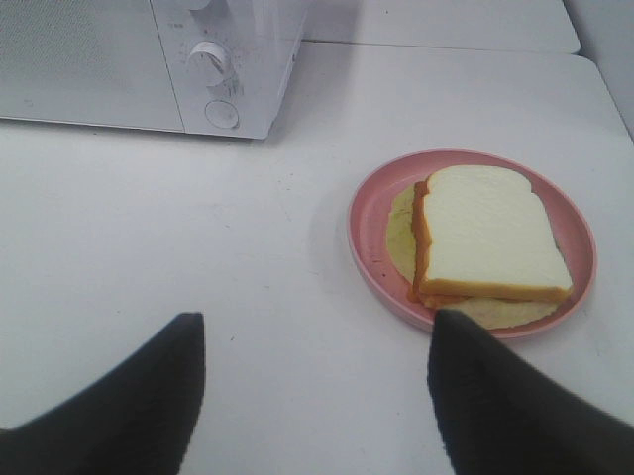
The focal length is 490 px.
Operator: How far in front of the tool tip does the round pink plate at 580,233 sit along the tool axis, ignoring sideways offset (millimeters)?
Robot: 297 mm
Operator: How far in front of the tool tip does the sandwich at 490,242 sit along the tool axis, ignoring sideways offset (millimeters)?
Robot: 255 mm
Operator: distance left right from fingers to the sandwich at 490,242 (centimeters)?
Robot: right: 14.2 cm
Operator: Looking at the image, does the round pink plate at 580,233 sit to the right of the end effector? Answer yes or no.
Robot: yes
